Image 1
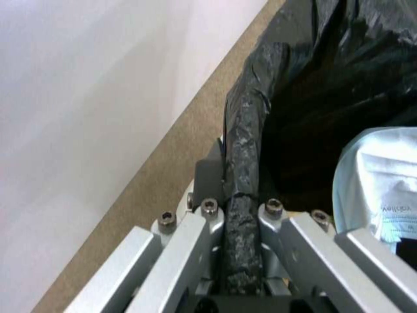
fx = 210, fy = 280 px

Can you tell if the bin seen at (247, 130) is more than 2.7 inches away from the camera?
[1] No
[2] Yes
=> [2]
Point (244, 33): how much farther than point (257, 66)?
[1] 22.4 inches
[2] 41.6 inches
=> [1]
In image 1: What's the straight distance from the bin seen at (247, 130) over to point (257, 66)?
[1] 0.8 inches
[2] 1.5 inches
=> [2]
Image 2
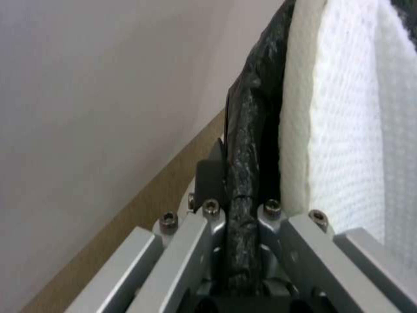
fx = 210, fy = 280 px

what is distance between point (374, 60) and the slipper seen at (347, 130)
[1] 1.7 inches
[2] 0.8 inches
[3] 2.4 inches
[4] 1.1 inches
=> [1]
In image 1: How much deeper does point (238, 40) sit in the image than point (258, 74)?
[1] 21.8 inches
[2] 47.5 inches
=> [1]
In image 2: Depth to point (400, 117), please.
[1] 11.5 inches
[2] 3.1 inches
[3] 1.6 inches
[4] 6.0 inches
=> [4]
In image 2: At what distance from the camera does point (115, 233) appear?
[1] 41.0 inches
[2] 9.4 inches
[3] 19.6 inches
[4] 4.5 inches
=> [3]
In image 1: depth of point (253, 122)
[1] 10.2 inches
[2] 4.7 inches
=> [2]
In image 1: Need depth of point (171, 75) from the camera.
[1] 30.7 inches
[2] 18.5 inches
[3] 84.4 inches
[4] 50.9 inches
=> [2]
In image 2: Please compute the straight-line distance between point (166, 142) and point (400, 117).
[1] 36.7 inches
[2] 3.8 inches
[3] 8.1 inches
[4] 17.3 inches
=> [4]
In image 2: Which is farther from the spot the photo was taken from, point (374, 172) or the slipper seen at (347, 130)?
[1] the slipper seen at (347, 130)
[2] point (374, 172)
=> [2]
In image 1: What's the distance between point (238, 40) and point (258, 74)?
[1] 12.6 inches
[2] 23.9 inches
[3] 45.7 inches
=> [2]
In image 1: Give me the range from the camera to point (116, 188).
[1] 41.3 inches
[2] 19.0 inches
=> [2]
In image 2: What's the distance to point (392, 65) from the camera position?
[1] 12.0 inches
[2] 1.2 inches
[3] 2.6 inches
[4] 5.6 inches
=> [4]
